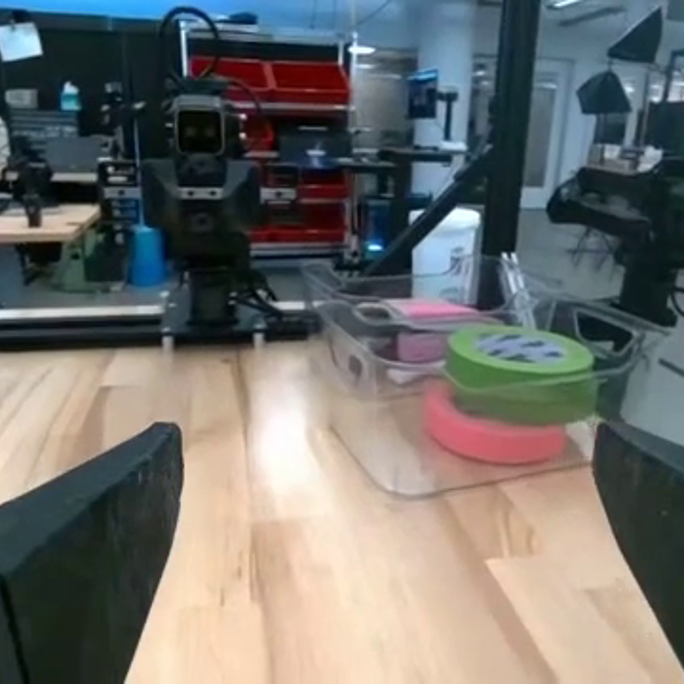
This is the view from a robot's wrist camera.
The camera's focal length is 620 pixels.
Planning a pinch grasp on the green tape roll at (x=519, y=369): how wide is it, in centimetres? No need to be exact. Just about 12 cm.
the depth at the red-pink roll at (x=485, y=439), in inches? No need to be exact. It's about 20 in away.
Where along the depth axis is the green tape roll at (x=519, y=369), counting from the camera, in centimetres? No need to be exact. About 48 cm.
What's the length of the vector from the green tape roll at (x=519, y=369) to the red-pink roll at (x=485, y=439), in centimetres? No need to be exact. The distance is about 6 cm.
